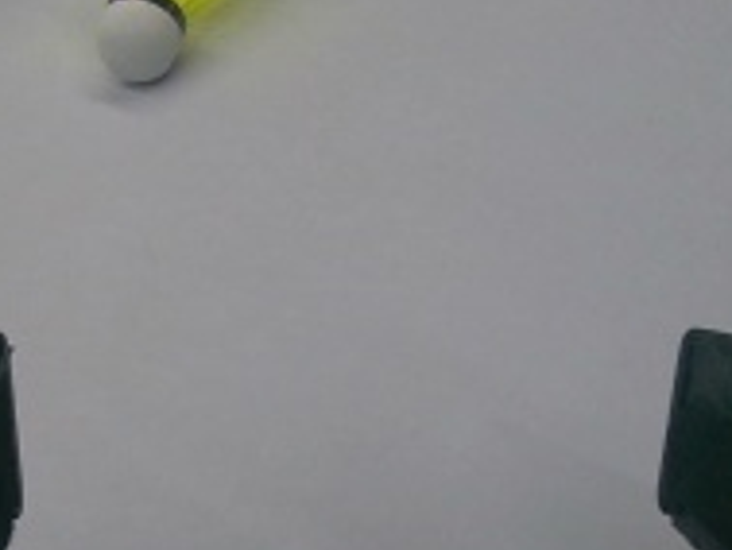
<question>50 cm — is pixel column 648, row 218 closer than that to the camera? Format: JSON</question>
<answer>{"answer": true}</answer>
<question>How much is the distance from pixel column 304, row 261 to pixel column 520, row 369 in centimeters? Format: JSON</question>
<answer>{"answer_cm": 6.0}</answer>
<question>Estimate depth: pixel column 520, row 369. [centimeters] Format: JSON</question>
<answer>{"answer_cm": 17.9}</answer>
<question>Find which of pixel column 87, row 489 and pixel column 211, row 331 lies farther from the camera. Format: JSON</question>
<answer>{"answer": "pixel column 211, row 331"}</answer>
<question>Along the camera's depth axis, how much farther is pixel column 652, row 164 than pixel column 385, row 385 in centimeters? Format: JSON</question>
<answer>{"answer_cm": 5.1}</answer>
